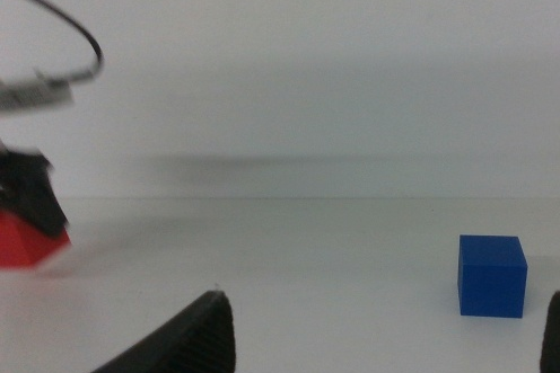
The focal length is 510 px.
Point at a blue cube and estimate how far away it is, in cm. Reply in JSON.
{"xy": [492, 276], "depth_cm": 41.0}
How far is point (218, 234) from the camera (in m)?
0.583
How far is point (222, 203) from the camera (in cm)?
66.6
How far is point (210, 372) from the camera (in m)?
0.104
